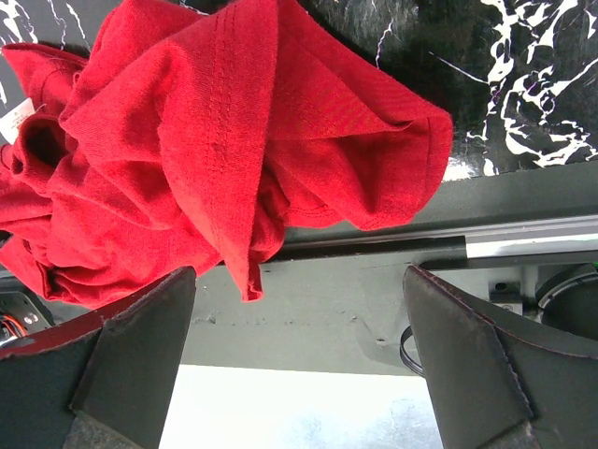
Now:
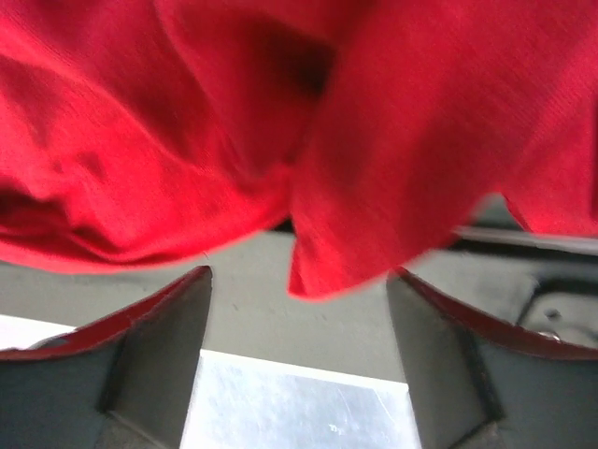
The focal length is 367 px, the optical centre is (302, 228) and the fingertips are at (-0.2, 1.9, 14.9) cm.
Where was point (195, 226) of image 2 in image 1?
[173, 262]
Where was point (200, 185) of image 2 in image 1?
[168, 238]
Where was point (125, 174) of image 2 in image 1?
[131, 240]
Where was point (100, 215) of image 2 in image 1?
[127, 267]
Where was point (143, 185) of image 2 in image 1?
[141, 244]
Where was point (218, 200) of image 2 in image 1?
[180, 244]
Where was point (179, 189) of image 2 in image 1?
[159, 242]
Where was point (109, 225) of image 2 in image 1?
[134, 272]
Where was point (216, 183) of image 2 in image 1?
[175, 235]
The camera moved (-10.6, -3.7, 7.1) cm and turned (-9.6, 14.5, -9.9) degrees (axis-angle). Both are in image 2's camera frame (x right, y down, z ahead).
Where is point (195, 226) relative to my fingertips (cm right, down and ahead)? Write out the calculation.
Same point in image 1: (173, 262)
Lens distortion: small
With the camera's turn undone = (173, 262) rotated by (9.6, -14.5, 9.9) degrees = (56, 166)
Disparity in x = 56 - 195 = -139 px
Pixels from centre = 56 - 302 = -246 px
Depth = (focal length * move right - pixels from centre * move ahead) / disparity = (367 * (-10.6) - (-246) * 7.1) / (-139) = (-3890.2 - (-1746.6)) / (-139) = -2143.6 / (-139) = 15.4 cm
Right of the camera = (x - centre x) * depth / focal length = (195 - 302) * 15.4 / 367 = -4.5 cm
Down from the camera = (y - centre y) * depth / focal length = (226 - 228) * 15.4 / 367 = -0.1 cm
From the fingertips = (right, down, depth) - fingertips = (-4.5, -0.1, 15.4) - (-0.2, 1.9, 14.9) = (-4.3, -2.0, 0.5) cm
Would closing now pinch that exact spot? no
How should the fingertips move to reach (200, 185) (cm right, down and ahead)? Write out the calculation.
Same point in image 1: (168, 238)
Lens distortion: small
With the camera's turn undone = (168, 238) rotated by (9.6, -14.5, 9.9) degrees = (52, 137)
Disparity in x = 52 - 200 = -148 px
Pixels from centre = 52 - 302 = -250 px
Depth = (focal length * move right - pixels from centre * move ahead) / disparity = (367 * (-10.6) - (-250) * 7.1) / (-148) = (-3890.2 - (-1775)) / (-148) = -2115.2 / (-148) = 14.3 cm
Right of the camera = (x - centre x) * depth / focal length = (200 - 302) * 14.3 / 367 = -4.0 cm
Down from the camera = (y - centre y) * depth / focal length = (185 - 228) * 14.3 / 367 = -1.7 cm
From the fingertips = (right, down, depth) - fingertips = (-4.0, -1.7, 14.3) - (-0.2, 1.9, 14.9) = (-3.8, -3.6, -0.6) cm
Would closing now pinch that exact spot? no
